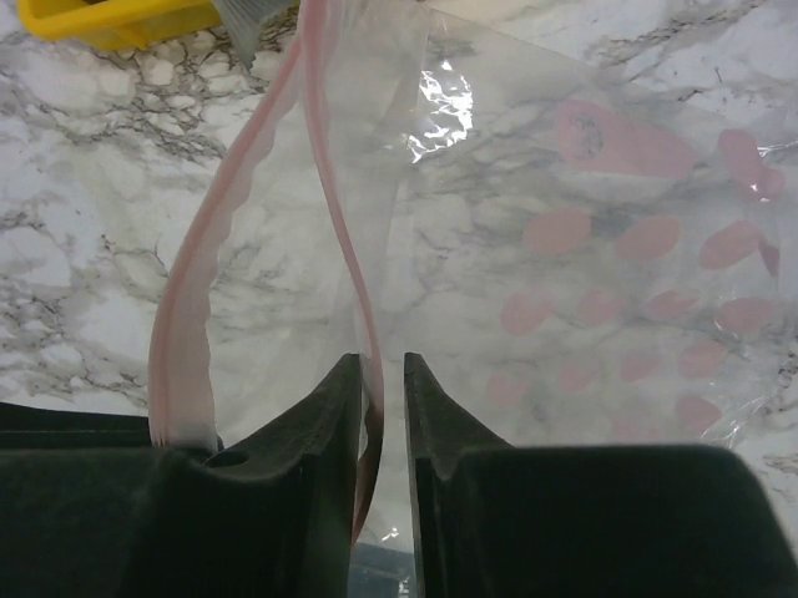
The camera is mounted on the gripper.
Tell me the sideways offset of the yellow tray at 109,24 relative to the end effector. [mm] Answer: 201 mm to the left
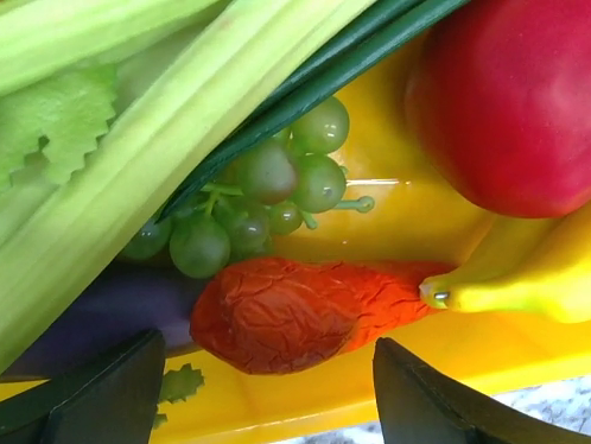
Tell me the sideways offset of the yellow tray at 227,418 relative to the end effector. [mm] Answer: 11 mm to the left
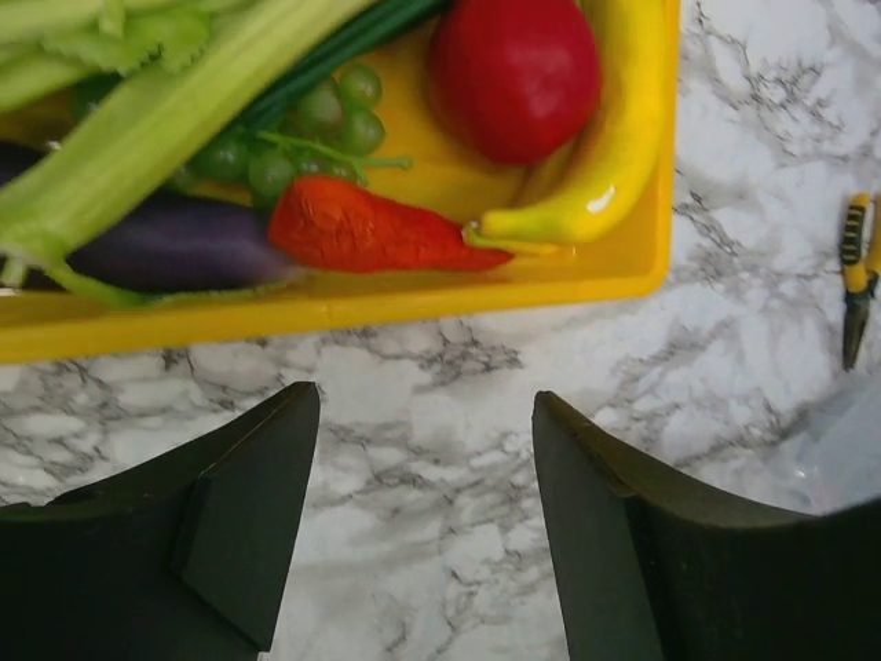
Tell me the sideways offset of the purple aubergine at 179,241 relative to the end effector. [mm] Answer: 88 mm to the left
